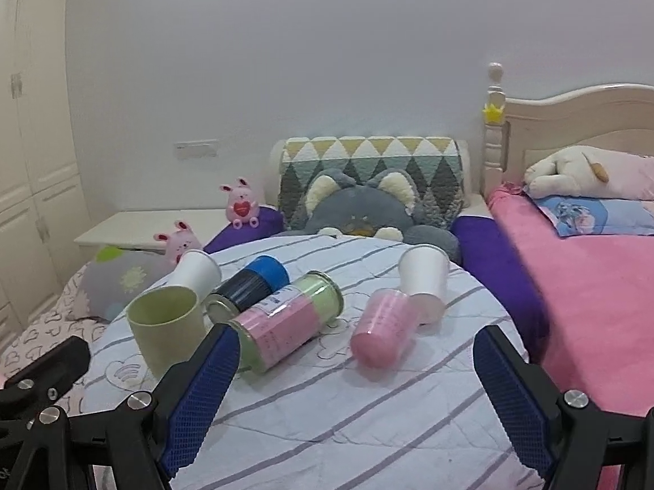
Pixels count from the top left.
Does the width of the pink bottle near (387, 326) fall short of 3.6 in? Yes or no?
Yes.

How must the white paper cup near (424, 264) translate in the camera frame (left/right, up/down, forward/back) to arrive where the pink bottle near (387, 326) is?
Left: 2.2 in, then down: 2.1 in, then back: 3.7 in.

